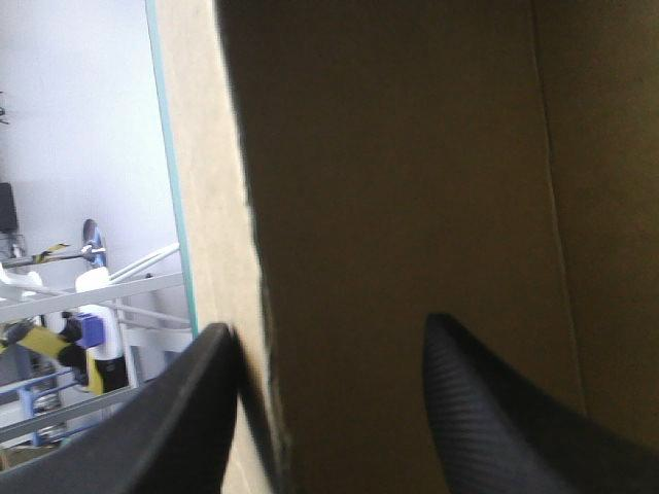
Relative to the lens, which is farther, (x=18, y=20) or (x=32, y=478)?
(x=18, y=20)

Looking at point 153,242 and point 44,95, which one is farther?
point 44,95

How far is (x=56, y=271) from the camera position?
10.965 feet

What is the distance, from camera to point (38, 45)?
350.5 centimetres

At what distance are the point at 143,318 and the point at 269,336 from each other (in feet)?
8.72

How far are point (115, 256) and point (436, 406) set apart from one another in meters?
2.98

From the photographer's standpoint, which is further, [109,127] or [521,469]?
[109,127]

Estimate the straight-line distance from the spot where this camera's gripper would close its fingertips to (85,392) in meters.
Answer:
3.04

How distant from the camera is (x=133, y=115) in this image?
2585mm

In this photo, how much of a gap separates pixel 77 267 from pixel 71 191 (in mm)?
487

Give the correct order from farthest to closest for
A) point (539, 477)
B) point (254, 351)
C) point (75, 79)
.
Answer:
point (75, 79), point (254, 351), point (539, 477)

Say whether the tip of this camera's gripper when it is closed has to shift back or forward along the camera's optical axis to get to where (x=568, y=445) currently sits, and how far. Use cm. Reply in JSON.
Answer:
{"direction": "back", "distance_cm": 5.3}

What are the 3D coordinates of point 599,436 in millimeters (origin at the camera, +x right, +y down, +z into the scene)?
(37, 29, 70)

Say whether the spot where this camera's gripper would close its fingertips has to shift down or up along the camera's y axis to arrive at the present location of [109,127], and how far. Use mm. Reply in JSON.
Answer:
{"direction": "up", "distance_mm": 547}

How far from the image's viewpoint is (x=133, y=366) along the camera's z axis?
2637 millimetres

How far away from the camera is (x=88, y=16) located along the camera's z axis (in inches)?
113.72

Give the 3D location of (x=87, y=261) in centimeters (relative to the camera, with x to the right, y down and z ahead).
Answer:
(-142.3, 24.1, 306.4)

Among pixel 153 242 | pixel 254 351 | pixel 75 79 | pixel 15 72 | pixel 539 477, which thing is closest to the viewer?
pixel 539 477

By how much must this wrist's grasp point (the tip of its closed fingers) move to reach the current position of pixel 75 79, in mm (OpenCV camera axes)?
(-1501, -887, 2970)

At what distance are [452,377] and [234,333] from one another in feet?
0.16

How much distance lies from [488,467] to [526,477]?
1.7 cm

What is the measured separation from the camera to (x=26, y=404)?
292.0 cm

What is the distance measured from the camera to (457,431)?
9.5 cm

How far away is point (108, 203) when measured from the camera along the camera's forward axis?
2881mm

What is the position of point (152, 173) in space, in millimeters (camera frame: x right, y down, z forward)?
(-837, -235, 2482)

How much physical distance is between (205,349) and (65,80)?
3.60 meters

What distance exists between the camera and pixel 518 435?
0.230ft
